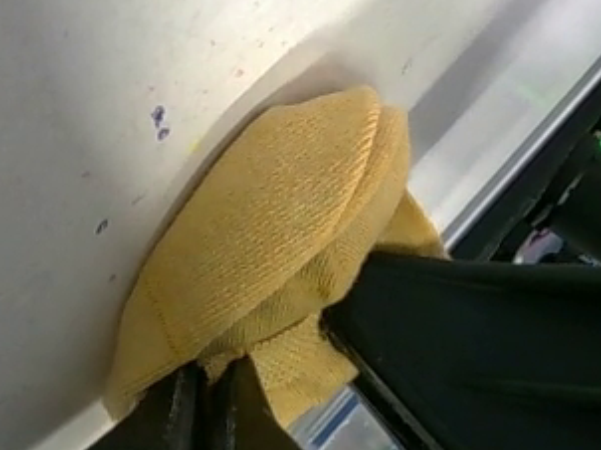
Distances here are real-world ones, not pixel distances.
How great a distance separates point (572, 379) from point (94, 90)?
0.105m

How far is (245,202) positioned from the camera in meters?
0.115

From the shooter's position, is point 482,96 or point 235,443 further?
point 482,96

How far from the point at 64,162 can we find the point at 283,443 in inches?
1.71

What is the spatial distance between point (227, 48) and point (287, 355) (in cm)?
6.5

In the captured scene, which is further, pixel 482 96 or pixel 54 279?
pixel 482 96

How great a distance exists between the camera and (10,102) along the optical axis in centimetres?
7.7

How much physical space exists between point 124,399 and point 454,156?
0.148 m

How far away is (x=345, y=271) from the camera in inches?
5.55

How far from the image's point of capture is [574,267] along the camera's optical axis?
6.07 inches

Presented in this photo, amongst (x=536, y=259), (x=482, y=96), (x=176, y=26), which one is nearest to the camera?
(x=176, y=26)

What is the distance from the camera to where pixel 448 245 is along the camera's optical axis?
32.1 cm

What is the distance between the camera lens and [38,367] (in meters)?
0.113

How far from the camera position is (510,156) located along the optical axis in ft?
1.054

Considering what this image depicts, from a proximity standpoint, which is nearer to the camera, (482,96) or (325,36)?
(325,36)

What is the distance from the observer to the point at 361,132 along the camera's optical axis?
0.396 feet

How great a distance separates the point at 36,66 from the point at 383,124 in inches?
2.65

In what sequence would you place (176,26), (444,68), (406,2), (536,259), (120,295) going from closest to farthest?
(176,26)
(120,295)
(406,2)
(444,68)
(536,259)

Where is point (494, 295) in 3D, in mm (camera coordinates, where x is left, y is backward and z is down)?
(-38, -156, 14)

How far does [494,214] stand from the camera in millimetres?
336

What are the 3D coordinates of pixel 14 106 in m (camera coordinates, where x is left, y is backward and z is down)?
(0.029, -0.078, -0.012)

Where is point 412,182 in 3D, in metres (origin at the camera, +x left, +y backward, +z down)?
(-0.031, -0.223, -0.012)
